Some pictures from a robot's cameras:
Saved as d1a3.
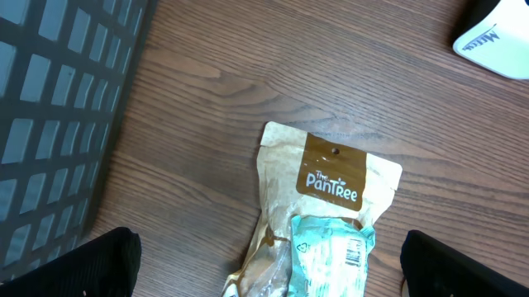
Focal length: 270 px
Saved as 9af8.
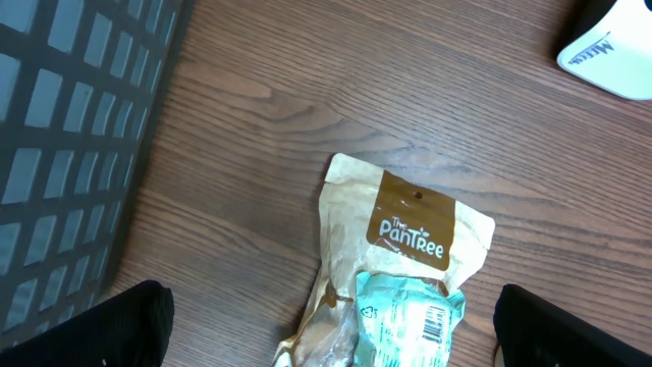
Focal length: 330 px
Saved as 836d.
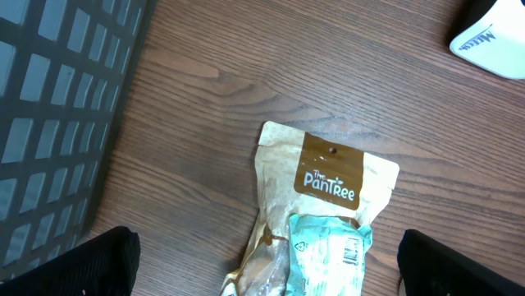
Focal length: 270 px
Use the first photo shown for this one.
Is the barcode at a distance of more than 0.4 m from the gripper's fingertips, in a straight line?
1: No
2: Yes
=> 1
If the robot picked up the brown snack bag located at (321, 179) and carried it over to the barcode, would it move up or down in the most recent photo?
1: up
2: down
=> 2
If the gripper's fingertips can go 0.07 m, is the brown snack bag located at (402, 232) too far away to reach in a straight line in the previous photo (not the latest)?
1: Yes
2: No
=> 1
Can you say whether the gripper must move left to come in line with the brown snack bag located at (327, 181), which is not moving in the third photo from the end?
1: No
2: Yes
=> 1
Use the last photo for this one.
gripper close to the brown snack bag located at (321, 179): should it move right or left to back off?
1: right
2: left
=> 2
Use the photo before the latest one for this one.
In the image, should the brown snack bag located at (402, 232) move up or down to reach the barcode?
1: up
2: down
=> 2
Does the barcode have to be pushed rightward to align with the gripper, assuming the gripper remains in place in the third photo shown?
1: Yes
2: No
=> 2
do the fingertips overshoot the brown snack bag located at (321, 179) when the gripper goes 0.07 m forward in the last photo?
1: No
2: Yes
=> 1
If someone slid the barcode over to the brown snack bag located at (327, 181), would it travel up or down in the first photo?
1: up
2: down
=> 1
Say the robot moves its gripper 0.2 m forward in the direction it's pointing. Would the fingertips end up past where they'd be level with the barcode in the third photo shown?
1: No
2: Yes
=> 2
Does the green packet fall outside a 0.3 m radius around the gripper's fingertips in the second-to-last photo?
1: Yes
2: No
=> 2
